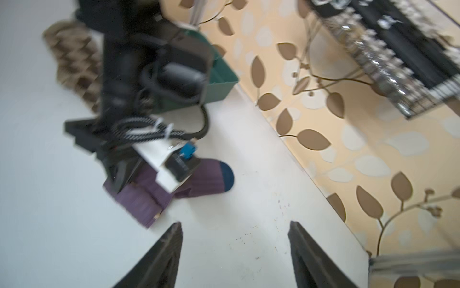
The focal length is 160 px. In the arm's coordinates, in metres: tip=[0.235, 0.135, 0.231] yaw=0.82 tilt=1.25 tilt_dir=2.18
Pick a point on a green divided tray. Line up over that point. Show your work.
Green divided tray: at (222, 83)
Where the gripper would land: (151, 269)
Gap right in the picture ≈ 0.049 m
Gap up in the picture ≈ 0.396 m
Picture right, in the arm's axes = (cos(yaw), sin(yaw)) = (cos(0.82), sin(0.82)) = (0.682, 0.731)
Picture up, in the arm's axes = (-sin(yaw), cos(yaw)) = (-0.731, 0.682)
Move = gap right × picture right + gap up × picture up = 0.049 × (0.682, 0.731) + 0.396 × (-0.731, 0.682) = (-0.256, 0.306) m
New position = tip + move = (0.235, 0.135) + (-0.256, 0.306) = (-0.021, 0.441) m
Distance to move = √((-0.256)² + 0.306²) = 0.399 m
Lined up before moving (within 0.02 m)? 0.399 ≥ 0.02, so no
